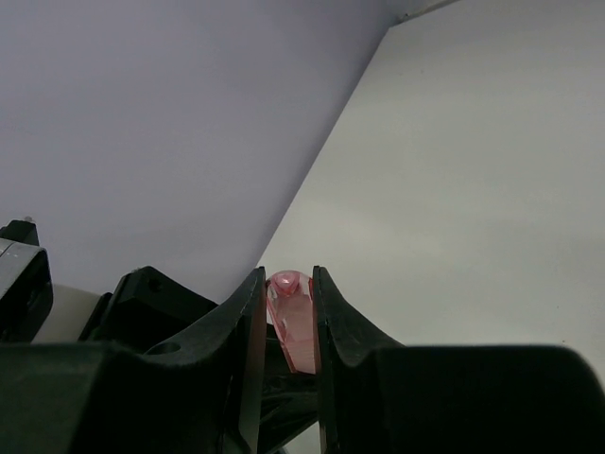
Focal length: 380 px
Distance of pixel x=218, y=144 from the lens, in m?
0.672 metres or so.
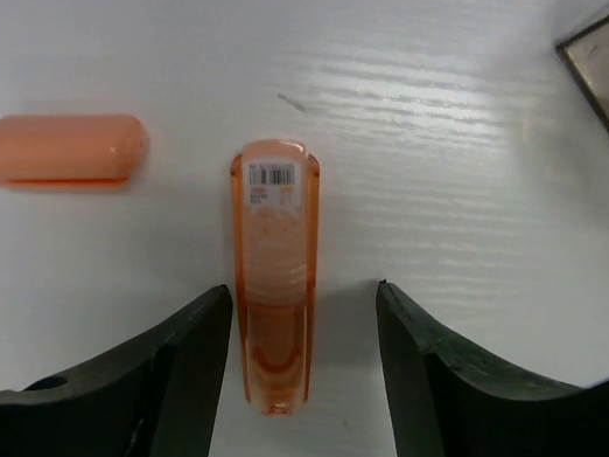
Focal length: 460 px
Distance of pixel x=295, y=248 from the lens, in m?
0.137 metres or so.
